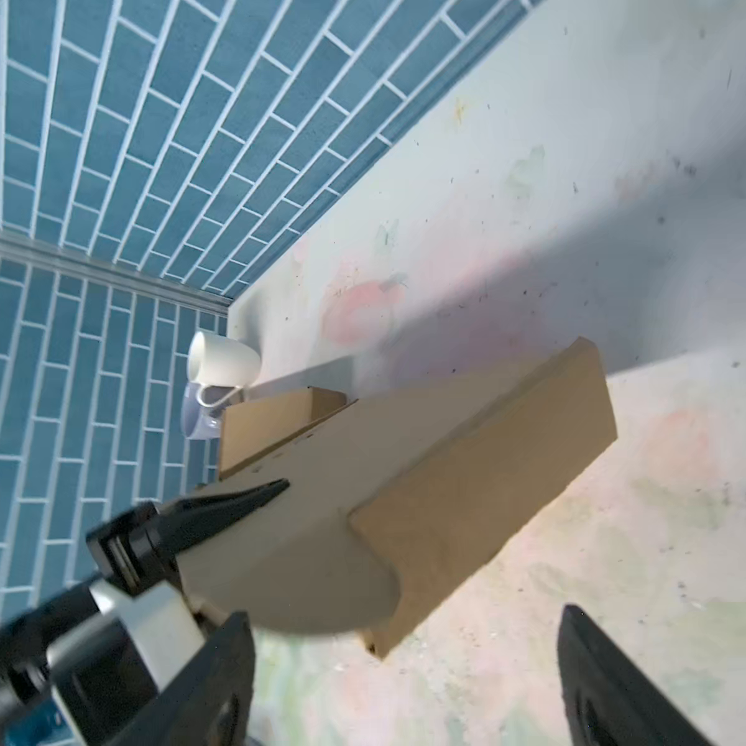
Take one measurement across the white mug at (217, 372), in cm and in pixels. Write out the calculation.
Real span ≈ 11.4 cm
Endpoints: (187, 363), (250, 383)
Span in the image = √((250 - 187)² + (383 - 363)²) = 66 px
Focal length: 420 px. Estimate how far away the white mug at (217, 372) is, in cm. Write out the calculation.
Distance from the camera = focal length × real span / span in the image = 420 × 11.4 / 66 = 72.5 cm
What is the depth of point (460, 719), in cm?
35.5
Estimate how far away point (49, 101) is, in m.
0.505
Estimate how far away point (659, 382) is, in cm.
27.9
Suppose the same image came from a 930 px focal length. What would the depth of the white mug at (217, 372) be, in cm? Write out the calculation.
Distance from the camera = focal length × real span / span in the image = 930 × 11.4 / 66 = 160.6 cm
